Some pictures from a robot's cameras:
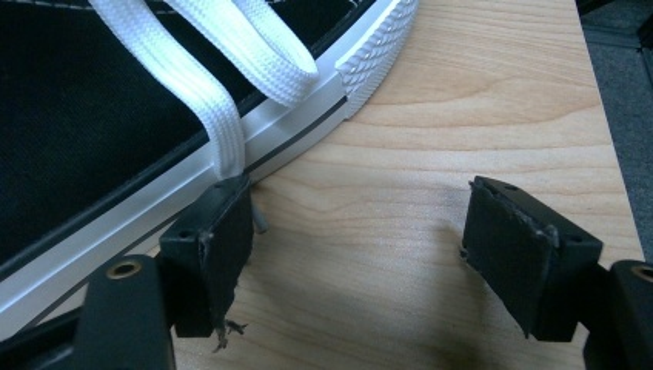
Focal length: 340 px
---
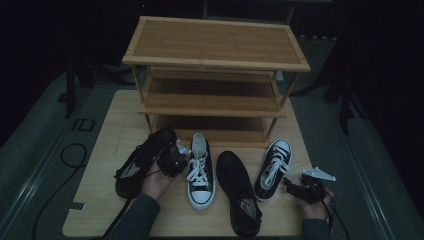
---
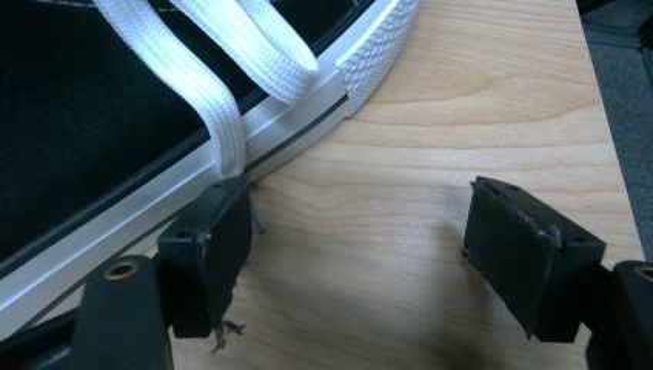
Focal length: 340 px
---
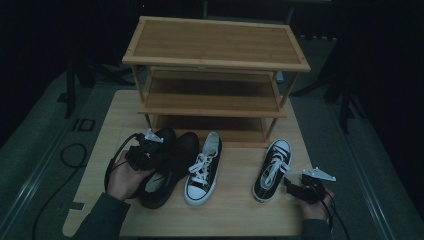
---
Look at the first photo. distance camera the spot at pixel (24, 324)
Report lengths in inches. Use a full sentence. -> The camera sees the spot at pixel (24, 324) at a depth of 3.3 inches.
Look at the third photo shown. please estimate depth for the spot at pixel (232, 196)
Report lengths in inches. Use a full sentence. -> From where the picture was taken, the spot at pixel (232, 196) is about 3.0 inches away.
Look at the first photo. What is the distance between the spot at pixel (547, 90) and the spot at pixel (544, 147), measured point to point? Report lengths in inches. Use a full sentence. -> The estimated distance from the spot at pixel (544, 147) to the spot at pixel (547, 90) is 1.2 inches.
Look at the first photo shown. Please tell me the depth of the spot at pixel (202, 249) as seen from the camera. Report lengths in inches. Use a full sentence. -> The spot at pixel (202, 249) has a depth from the camera of 2.4 inches.
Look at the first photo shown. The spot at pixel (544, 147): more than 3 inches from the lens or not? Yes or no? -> yes
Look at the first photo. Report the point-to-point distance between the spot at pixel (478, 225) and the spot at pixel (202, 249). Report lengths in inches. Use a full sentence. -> The direct distance between the spot at pixel (478, 225) and the spot at pixel (202, 249) works out to 2.6 inches.
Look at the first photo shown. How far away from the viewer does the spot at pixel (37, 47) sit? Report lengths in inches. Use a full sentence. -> By my estimate, the spot at pixel (37, 47) is 2.6 inches from the camera.
